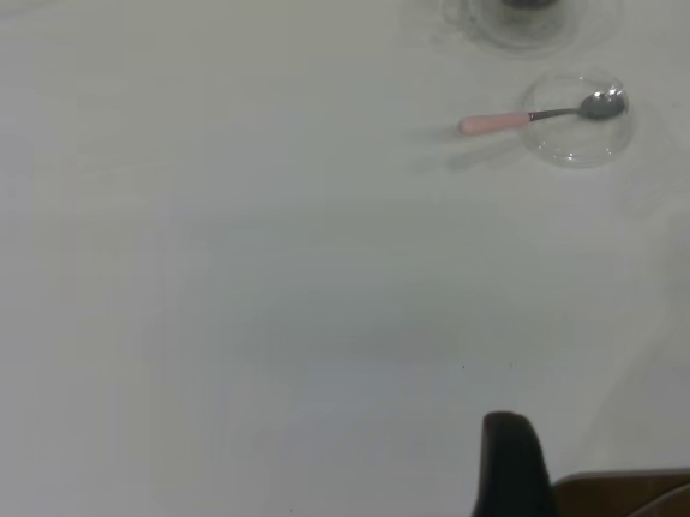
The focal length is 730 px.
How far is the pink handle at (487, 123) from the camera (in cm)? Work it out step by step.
Actual size ≈ 5.5 cm
Opposite edges: (460, 127), (529, 118)
Size in pixels = sqrt((529 - 460)^2 + (127 - 118)^2) = 70 px
Depth = focal length * actual size / size in pixels = 730 * 5.5 / 70 = 57.4 cm
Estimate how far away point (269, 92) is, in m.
0.59
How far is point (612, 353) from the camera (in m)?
0.49
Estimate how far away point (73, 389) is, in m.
0.49
